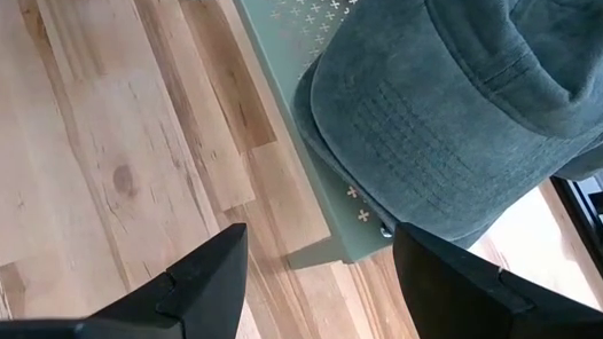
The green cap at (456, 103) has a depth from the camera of 18.2 centimetres.
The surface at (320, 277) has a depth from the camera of 36.5 centimetres.
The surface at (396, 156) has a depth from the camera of 18.8 centimetres.
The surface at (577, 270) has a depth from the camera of 45.8 centimetres.
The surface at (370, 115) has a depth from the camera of 19.0 centimetres.
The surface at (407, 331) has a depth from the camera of 37.7 centimetres.
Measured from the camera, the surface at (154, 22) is 38.6 centimetres away.
